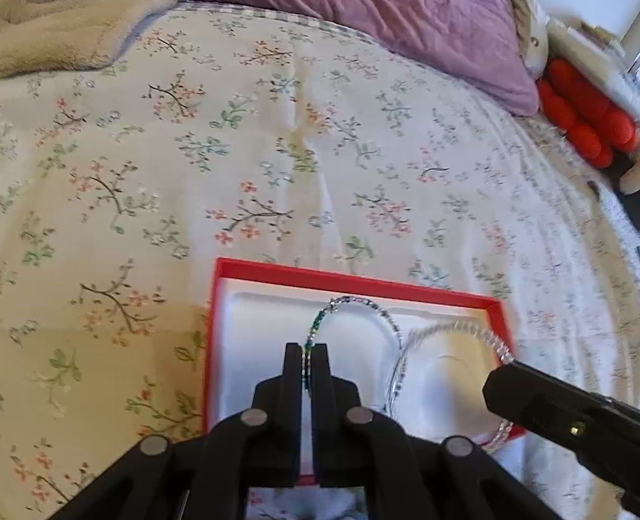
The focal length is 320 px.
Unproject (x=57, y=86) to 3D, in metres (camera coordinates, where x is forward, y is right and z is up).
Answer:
(0.196, -0.246, 0.171)

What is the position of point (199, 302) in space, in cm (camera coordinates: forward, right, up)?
(17.1, -6.8, -2.4)

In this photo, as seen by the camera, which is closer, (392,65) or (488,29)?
(392,65)

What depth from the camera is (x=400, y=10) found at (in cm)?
43.8

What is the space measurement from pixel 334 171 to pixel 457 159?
18.4 centimetres

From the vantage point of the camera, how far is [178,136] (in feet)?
0.759

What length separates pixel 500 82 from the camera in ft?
1.814

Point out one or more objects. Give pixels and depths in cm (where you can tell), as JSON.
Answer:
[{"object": "green-beaded bracelet", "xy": [348, 309]}, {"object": "red box", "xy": [354, 281], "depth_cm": 15.6}, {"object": "clear ring", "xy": [453, 336]}, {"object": "floral bedspread", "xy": [160, 179], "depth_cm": 20.1}]

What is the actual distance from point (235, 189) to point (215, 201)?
19 millimetres

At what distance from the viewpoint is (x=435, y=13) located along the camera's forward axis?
17.96 inches

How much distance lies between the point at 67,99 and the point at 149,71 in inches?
3.34

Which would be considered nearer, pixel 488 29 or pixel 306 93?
pixel 306 93

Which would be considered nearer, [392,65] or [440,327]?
[440,327]

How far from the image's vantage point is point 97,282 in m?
0.153

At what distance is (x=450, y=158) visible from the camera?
34.9 centimetres

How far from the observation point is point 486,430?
16.0cm

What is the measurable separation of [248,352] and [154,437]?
70 mm

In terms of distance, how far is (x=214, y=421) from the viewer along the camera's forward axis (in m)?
0.109
